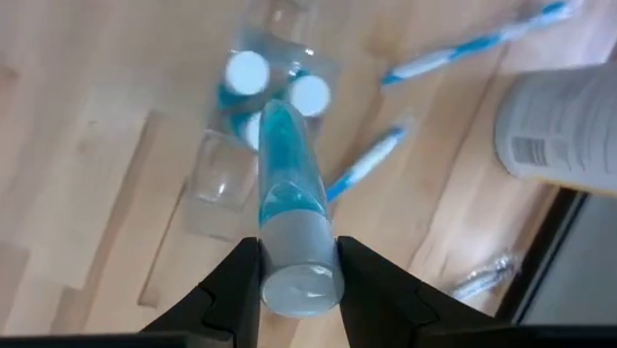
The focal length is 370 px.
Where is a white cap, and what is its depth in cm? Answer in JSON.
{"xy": [247, 66], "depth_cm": 19.6}
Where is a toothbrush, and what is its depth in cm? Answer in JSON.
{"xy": [557, 10], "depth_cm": 33.4}
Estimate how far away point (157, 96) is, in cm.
27.8
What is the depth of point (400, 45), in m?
0.313
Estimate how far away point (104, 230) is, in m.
0.289
